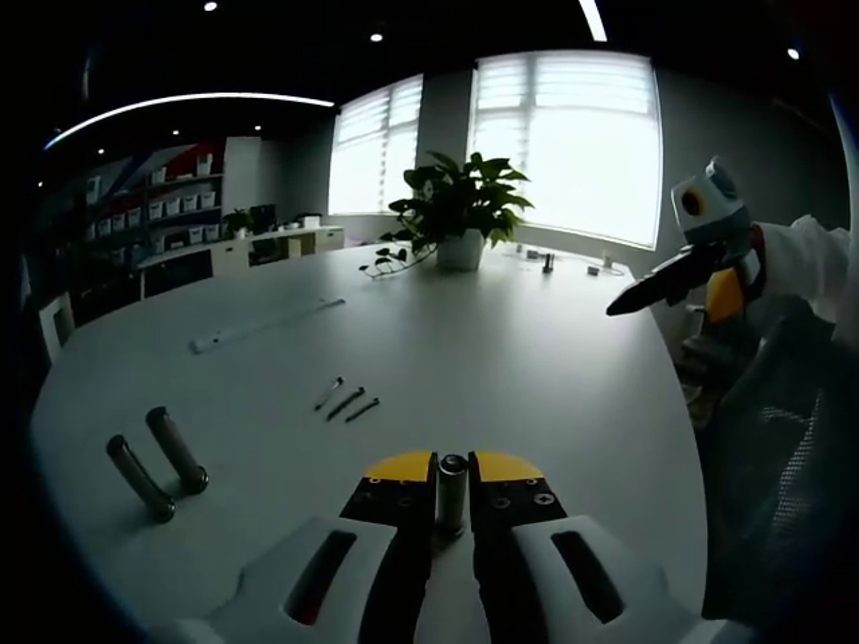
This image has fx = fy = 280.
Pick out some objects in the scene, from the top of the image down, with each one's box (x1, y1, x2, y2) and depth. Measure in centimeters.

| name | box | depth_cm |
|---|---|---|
| white window blind | [470, 51, 662, 248] | 168.5 |
| white window blind | [329, 75, 423, 215] | 284.9 |
| green potted plant | [360, 152, 533, 276] | 72.0 |
| green potted plant | [223, 209, 254, 239] | 225.8 |
| white cabinet | [315, 228, 345, 252] | 279.5 |
| white plastic strip | [191, 298, 346, 354] | 36.7 |

